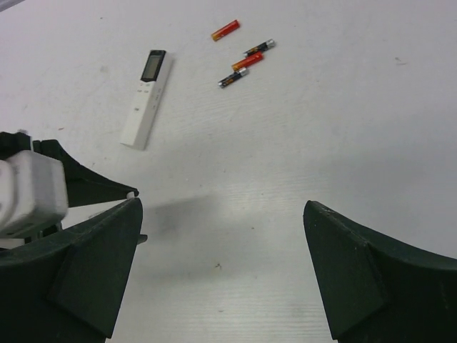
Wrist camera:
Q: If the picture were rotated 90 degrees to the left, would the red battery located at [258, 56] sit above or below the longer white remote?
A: Above.
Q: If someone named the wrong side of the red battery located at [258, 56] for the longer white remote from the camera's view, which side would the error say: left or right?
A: Right.
